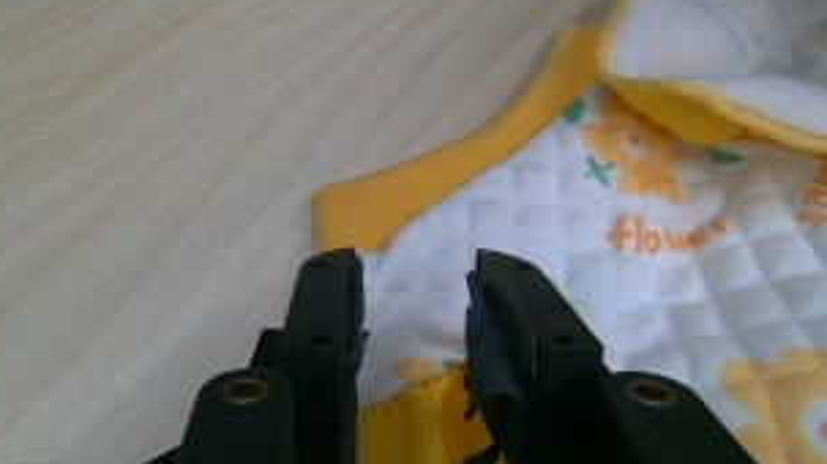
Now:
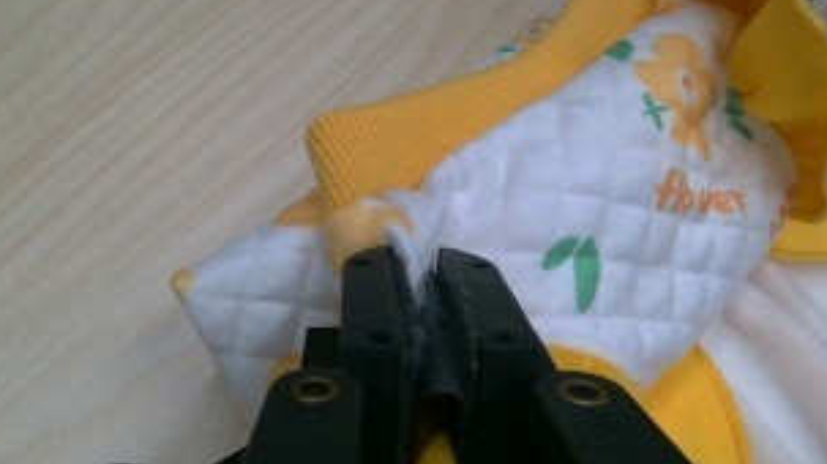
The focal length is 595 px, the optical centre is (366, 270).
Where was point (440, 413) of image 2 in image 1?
on the gripper
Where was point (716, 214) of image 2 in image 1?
moved
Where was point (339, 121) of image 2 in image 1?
moved
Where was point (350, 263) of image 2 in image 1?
on the gripper
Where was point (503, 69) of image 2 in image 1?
moved
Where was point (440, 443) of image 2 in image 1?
moved
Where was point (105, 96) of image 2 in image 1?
hidden
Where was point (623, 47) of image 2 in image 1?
moved
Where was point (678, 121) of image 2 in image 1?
moved
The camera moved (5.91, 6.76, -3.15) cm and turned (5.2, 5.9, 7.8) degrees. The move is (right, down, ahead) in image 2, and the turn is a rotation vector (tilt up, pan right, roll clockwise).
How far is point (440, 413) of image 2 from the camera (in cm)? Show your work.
Same point in image 1: it moves with the camera, so can't triangulate
Depth by eye ≈ 8.5 cm
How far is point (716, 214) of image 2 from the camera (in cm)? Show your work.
Same point in image 1: it moved, so can't triangulate
Depth by eye ≈ 12.4 cm
